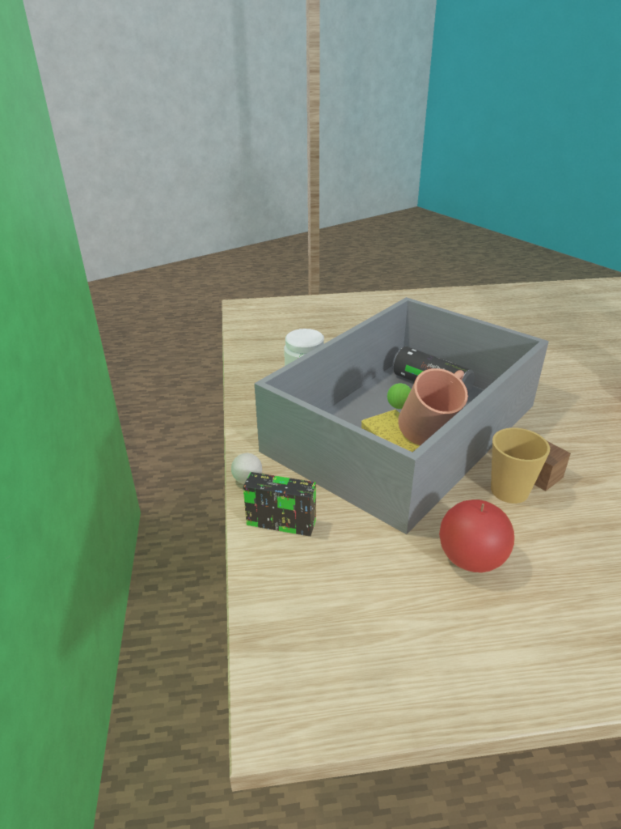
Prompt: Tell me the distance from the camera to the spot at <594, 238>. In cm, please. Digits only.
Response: 321.4

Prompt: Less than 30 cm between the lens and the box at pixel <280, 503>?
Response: no

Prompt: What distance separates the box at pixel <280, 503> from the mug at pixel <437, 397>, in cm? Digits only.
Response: 29.0

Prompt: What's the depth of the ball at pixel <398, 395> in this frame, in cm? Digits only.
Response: 87.2

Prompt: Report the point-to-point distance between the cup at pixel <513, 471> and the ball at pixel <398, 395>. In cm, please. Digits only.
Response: 20.0

